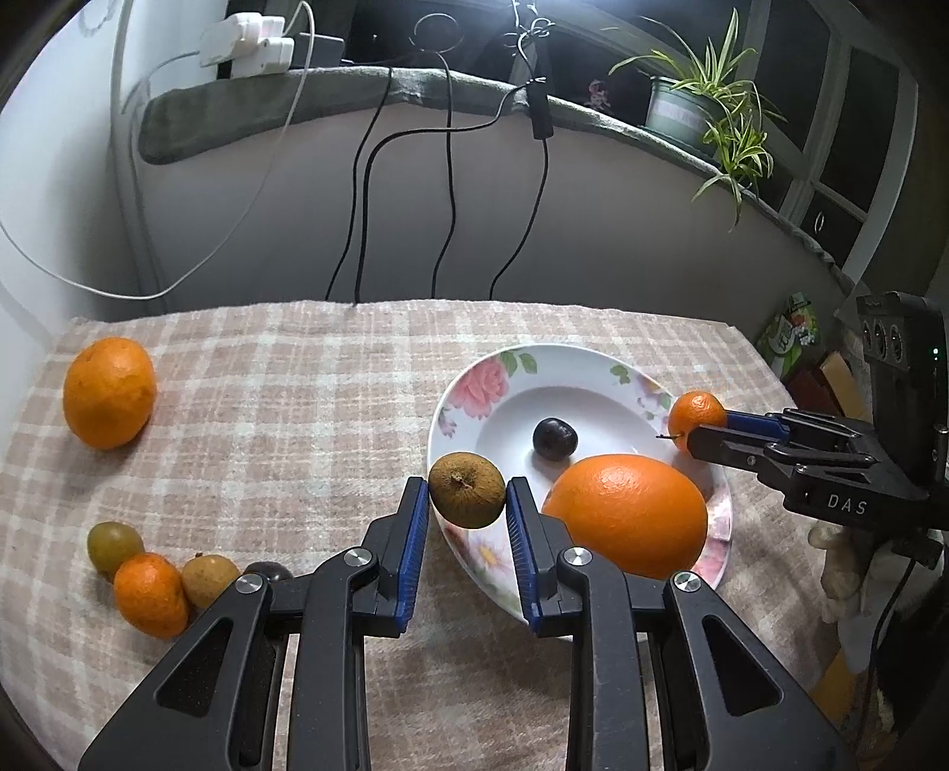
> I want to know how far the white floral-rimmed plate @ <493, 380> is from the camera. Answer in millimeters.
206 mm
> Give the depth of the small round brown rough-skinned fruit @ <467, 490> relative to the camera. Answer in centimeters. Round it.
11 cm
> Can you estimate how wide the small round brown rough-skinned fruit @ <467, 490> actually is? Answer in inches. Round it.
1 in
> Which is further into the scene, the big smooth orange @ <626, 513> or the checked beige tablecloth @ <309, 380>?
The checked beige tablecloth
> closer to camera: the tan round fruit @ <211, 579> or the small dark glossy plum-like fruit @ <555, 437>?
The tan round fruit
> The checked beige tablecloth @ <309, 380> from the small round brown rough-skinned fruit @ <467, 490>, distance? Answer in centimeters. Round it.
15 cm
